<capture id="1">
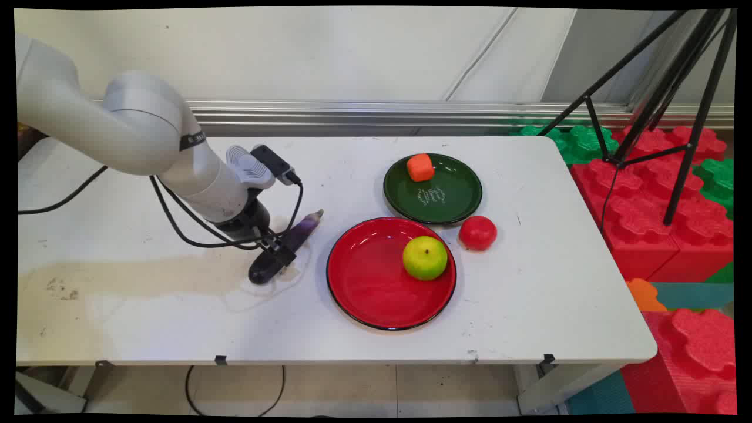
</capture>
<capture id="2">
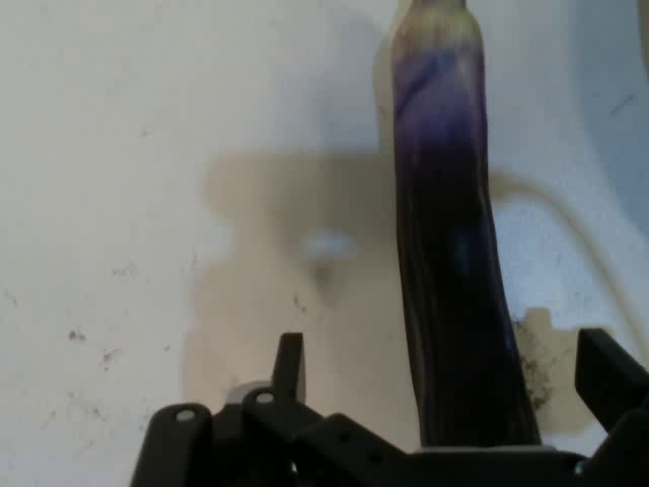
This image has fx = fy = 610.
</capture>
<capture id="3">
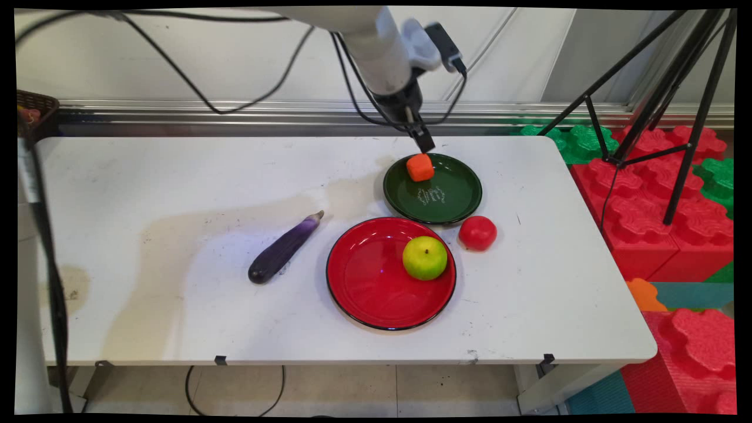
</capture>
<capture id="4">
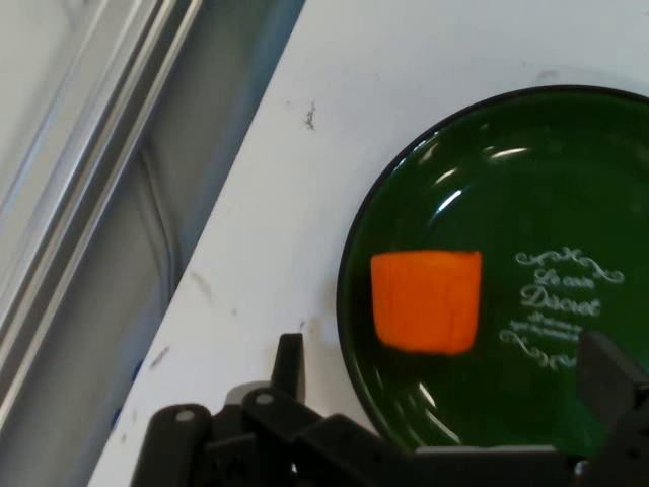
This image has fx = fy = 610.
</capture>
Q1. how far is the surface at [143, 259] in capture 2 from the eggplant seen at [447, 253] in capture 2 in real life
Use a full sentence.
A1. The eggplant seen at [447, 253] in capture 2 and the surface at [143, 259] in capture 2 sit about 11.5 centimetres from each other.

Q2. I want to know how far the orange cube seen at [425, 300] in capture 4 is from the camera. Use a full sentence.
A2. The z-distance from the camera to the orange cube seen at [425, 300] in capture 4 is 30.2 centimetres.

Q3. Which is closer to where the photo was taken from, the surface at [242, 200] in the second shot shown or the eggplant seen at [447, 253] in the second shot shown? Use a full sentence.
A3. Weighing the surface at [242, 200] in the second shot shown against the eggplant seen at [447, 253] in the second shot shown for camera distance, the nearer is the eggplant seen at [447, 253] in the second shot shown.

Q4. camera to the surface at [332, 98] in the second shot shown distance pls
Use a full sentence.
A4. Looking through the camera, the surface at [332, 98] in the second shot shown is about 22.3 centimetres away.

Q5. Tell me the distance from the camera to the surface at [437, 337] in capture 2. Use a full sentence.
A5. The camera sees the surface at [437, 337] in capture 2 at a depth of 18.4 centimetres.

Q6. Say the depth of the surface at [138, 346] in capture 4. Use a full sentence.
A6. The estimated depth of the surface at [138, 346] in capture 4 from the camera is 78.6 centimetres.

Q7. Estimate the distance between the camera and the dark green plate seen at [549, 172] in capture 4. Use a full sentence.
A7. The distance between the lens and the dark green plate seen at [549, 172] in capture 4 is 34.8 centimetres.

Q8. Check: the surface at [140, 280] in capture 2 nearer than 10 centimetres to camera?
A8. no

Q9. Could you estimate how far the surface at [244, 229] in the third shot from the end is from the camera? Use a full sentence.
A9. Seen from the camera, the surface at [244, 229] in the third shot from the end lies at a depth of 22.7 centimetres.

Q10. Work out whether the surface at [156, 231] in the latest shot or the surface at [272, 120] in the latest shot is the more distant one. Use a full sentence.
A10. When the surface at [156, 231] in the latest shot and the surface at [272, 120] in the latest shot are compared by camera distance, the farther is the surface at [156, 231] in the latest shot.

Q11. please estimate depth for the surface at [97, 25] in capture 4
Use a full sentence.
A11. The surface at [97, 25] in capture 4 is at a depth of 49.6 centimetres.

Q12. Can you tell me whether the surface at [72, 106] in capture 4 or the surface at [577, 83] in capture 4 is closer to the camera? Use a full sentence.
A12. Of the surface at [577, 83] in capture 4 and the surface at [72, 106] in capture 4, the one nearer the lens is the surface at [577, 83] in capture 4.

